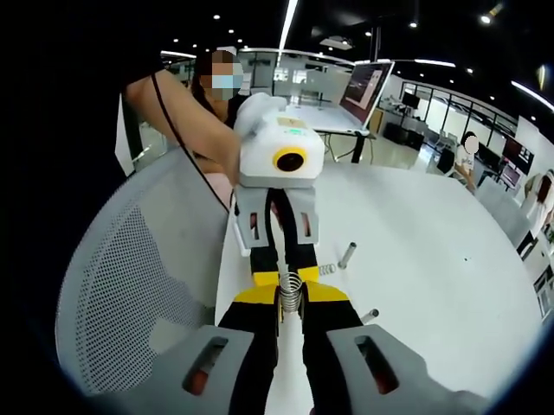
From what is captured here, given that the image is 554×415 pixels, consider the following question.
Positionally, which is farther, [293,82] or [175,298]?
[293,82]

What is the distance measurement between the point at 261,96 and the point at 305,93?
5.104 meters

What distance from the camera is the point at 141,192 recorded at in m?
0.184

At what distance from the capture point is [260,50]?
371.4 centimetres

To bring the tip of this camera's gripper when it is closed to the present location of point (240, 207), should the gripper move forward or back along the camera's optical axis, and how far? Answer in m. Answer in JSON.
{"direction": "forward", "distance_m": 0.041}

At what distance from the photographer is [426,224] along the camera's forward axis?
1.326 feet

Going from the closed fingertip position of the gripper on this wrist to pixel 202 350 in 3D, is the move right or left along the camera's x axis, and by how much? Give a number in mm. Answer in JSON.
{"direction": "left", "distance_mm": 32}

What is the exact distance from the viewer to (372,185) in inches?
21.11

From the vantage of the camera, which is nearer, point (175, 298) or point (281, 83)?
point (175, 298)

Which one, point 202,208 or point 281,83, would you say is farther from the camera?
point 281,83

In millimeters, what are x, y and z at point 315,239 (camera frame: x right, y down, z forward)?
(30, 32, 170)

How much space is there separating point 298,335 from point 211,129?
0.997 ft

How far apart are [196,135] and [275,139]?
158mm

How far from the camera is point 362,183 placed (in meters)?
0.537

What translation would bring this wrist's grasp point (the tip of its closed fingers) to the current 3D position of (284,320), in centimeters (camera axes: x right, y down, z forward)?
(-0.4, 9.7, 9.1)

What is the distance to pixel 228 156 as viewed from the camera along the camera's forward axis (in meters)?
0.215

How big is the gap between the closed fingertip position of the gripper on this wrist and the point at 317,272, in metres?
0.041

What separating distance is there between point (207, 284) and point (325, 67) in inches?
213.89

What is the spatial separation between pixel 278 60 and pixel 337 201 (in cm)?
523.7

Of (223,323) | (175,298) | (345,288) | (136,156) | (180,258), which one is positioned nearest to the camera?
(223,323)

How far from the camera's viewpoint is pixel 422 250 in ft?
1.078

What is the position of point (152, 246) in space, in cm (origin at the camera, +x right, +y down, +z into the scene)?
(-16.7, 5.3, 18.6)

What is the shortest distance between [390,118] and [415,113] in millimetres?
1044

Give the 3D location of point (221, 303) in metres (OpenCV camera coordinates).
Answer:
(-0.091, 0.143, 0.226)

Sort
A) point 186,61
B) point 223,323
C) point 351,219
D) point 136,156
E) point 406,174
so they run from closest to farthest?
point 223,323, point 351,219, point 406,174, point 136,156, point 186,61

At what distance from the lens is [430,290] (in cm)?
24.5

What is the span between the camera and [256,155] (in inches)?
5.56
